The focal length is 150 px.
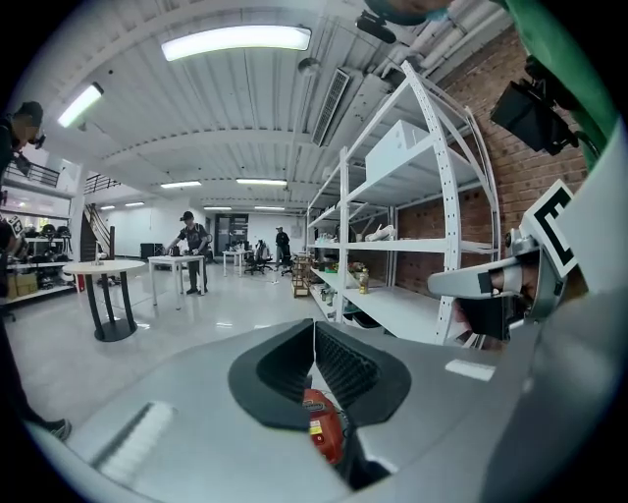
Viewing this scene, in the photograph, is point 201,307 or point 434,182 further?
point 201,307

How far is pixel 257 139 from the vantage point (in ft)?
6.561

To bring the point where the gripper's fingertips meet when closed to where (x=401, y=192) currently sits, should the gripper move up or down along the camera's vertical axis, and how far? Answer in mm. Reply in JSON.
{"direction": "up", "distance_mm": 493}

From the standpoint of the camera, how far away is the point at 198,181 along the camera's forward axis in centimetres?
286.9

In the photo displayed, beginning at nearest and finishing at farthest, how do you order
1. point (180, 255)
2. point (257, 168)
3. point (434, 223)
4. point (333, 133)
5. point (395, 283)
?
point (434, 223) < point (395, 283) < point (333, 133) < point (180, 255) < point (257, 168)

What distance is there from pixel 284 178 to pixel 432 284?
4.391m

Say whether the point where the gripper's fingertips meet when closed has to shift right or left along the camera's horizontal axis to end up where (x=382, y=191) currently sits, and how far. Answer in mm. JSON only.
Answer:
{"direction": "right", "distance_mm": 522}

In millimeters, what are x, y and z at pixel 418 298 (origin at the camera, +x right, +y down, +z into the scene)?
(853, 400, 1018)

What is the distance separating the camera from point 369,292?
1.215 m

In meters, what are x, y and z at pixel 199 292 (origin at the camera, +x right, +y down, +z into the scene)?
(-2.253, 0.868, 2.471)

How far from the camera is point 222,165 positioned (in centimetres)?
298.8

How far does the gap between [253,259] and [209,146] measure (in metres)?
3.525

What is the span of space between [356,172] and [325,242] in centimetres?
105.6

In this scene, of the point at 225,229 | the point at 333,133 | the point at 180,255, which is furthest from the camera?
the point at 225,229

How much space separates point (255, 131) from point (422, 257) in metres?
2.890

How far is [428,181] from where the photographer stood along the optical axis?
763 millimetres

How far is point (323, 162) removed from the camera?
10.296ft

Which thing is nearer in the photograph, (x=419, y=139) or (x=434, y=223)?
(x=419, y=139)

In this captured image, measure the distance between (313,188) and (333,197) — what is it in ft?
6.996

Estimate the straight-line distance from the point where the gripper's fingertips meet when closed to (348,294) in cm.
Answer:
115.9

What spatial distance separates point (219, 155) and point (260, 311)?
3.245m

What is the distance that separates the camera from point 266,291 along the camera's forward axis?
3089 mm

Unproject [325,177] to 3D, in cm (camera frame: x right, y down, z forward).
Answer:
(19.4, -111.9, 218.3)

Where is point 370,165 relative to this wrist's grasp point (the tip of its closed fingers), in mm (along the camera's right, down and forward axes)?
(415, -667, 858)

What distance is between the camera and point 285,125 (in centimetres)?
195.1

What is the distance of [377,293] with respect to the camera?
1.196m
